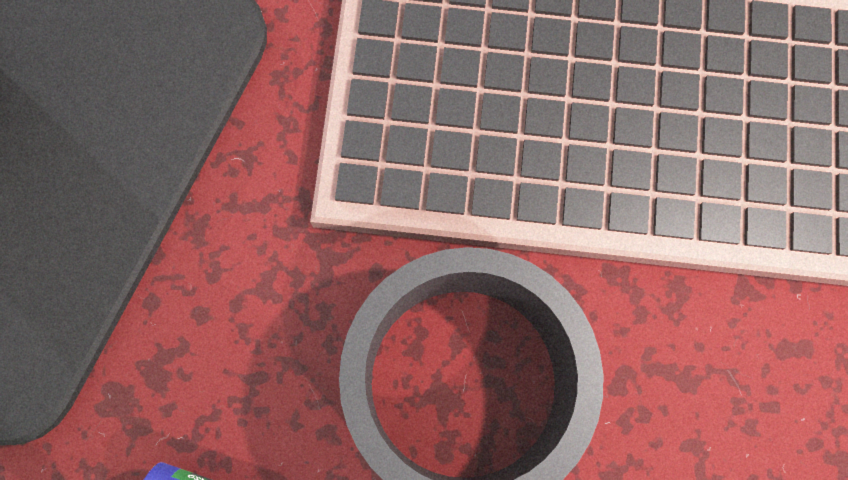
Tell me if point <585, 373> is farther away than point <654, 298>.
No.

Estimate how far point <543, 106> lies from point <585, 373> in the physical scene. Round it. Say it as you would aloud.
Twelve centimetres.

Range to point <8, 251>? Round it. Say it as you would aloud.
Thirty-three centimetres.

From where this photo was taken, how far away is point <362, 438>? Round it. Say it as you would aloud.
Twenty-eight centimetres.

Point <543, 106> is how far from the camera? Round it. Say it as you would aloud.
Thirty-four centimetres.

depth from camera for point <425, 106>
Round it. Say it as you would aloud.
Thirty-four centimetres.

